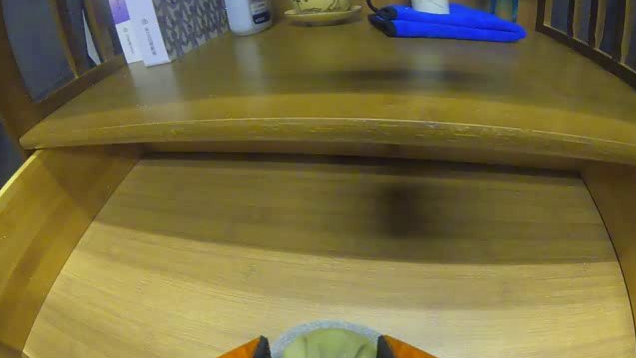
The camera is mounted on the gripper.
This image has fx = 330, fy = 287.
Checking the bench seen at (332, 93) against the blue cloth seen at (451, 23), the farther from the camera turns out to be the blue cloth.
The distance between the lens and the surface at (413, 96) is 15.5 cm.
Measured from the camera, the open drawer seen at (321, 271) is 21.0 cm away.
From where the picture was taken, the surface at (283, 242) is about 23.5 cm away.
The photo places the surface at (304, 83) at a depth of 18.0 cm.
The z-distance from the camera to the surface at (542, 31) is 32.4 cm.
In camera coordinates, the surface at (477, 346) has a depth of 15.1 cm.
